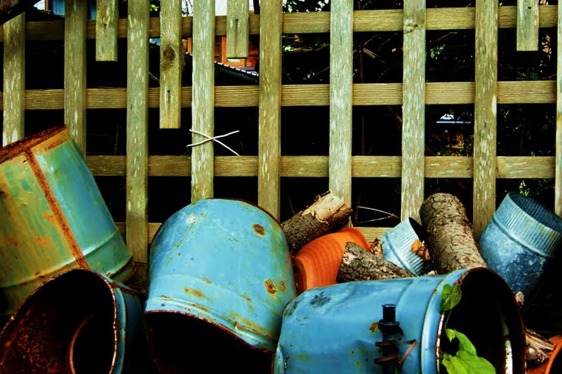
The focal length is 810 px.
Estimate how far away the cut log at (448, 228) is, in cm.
262.7
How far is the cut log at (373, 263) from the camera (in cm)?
258.8
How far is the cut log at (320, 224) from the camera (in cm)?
284.8
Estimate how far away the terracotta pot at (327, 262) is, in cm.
268.0
